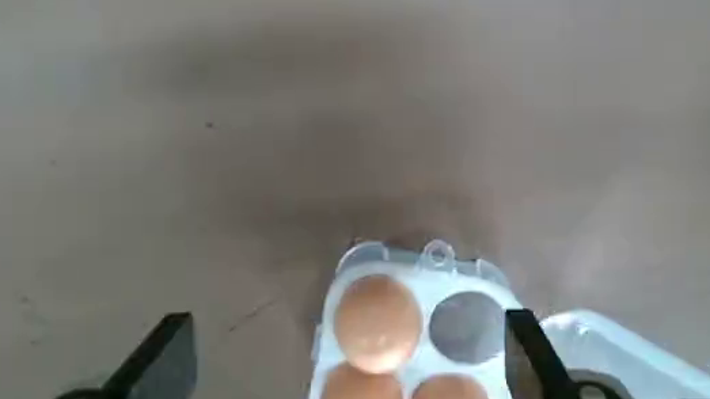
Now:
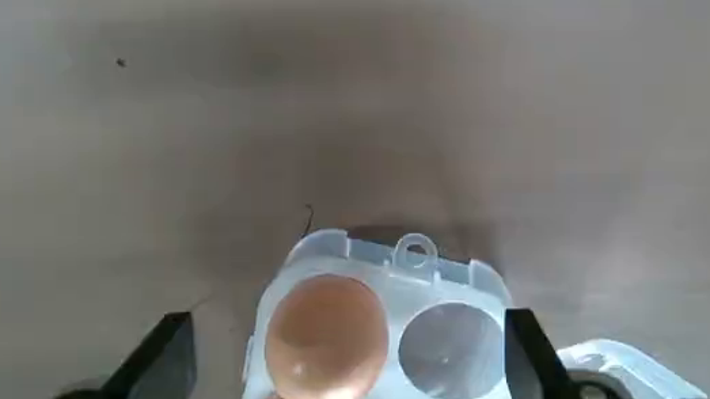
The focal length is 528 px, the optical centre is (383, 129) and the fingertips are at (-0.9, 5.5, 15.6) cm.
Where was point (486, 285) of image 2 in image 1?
[491, 277]
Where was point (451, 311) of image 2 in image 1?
[466, 297]
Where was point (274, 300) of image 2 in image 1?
[337, 295]
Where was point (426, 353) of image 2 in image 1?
[449, 328]
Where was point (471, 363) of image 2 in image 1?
[482, 334]
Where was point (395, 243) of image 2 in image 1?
[422, 250]
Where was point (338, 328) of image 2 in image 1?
[384, 313]
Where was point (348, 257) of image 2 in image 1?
[387, 261]
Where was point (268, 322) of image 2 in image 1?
[333, 312]
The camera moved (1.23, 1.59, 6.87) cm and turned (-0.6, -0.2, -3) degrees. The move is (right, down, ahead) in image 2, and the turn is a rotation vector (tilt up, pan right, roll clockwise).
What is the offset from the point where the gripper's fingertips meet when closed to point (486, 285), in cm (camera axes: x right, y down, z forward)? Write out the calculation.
Same point in image 1: (491, 277)
Lens distortion: small
Without the rotation = (491, 277) rotated by (0.6, 0.2, 3) degrees = (485, 277)
Shift in y = 277 − 285 = -8 px, too small to triangulate
Estimated depth ≈ 19.6 cm
Right of the camera = (x − centre x) × depth ÷ focal length = (486 − 383) × 19.6 ÷ 528 = 3.8 cm
Down from the camera = (y − centre y) × depth ÷ focal length = (285 − 129) × 19.6 ÷ 528 = 5.8 cm
Offset = (right, down, depth) − fingertips = (3.8, 5.8, 19.6) − (-0.9, 5.5, 15.6) = (4.7, 0.3, 4.0) cm
Would the fingertips close on that exact spot? no
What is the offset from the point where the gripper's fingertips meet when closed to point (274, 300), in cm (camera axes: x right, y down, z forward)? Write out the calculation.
Same point in image 1: (337, 295)
Lens distortion: small
Without the rotation = (337, 295) rotated by (0.6, 0.2, 3) degrees = (331, 286)
Shift in x = 331 − 274 = 57 px
Pixels from centre = 331 − 383 = -52 px
Depth = (focal length × move right − pixels from centre × move ahead) ÷ shift = (528 × 1.23 − (-52) × 6.87) ÷ 57 = (649.44 − (-357.24)) ÷ 57 = 1006.68 ÷ 57 = 17.7 cm
Right of the camera = (x − centre x) × depth ÷ focal length = (274 − 383) × 17.7 ÷ 528 = -3.7 cm
Down from the camera = (y − centre y) × depth ÷ focal length = (300 − 129) × 17.7 ÷ 528 = 5.7 cm
Offset = (right, down, depth) − fingertips = (-3.7, 5.7, 17.7) − (-0.9, 5.5, 15.6) = (-2.8, 0.2, 2.1) cm
Would the fingertips close on that exact spot? no
